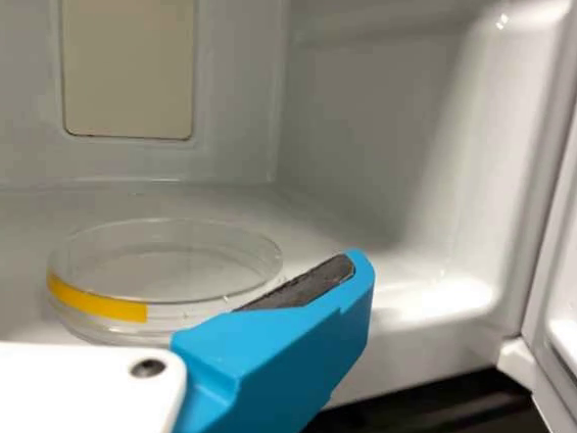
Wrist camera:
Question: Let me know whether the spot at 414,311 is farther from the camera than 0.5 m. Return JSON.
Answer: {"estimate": false}

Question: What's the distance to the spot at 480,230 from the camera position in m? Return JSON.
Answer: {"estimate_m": 0.204}

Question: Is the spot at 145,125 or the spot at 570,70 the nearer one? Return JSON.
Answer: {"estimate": "spot at 570,70"}

